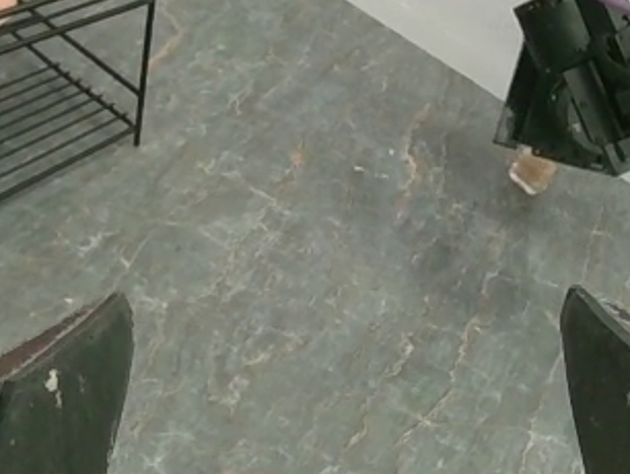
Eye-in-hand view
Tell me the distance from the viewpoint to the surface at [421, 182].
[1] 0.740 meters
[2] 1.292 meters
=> 1
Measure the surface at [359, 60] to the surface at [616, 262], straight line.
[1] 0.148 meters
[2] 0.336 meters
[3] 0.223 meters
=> 2
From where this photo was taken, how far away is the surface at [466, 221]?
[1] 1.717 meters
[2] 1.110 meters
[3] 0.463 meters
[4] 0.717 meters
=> 4
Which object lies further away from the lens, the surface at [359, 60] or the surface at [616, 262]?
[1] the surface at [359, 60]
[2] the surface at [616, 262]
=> 1
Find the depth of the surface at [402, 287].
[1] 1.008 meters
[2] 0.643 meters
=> 2
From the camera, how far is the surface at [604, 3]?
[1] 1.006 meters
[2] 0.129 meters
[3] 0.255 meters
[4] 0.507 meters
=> 4
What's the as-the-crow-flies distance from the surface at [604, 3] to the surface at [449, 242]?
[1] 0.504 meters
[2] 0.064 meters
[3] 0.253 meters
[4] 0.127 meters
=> 3
